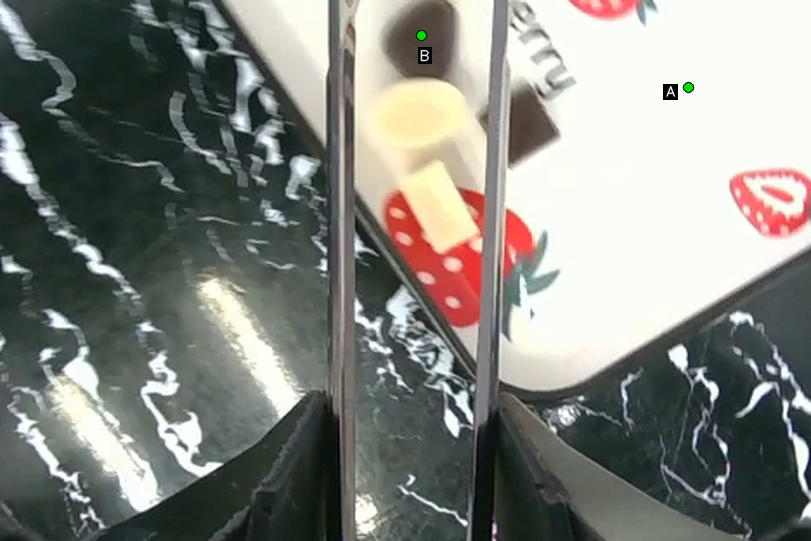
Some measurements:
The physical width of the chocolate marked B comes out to 0.031m.
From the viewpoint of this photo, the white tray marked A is 0.291m away.
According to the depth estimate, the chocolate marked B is 0.285m from the camera.
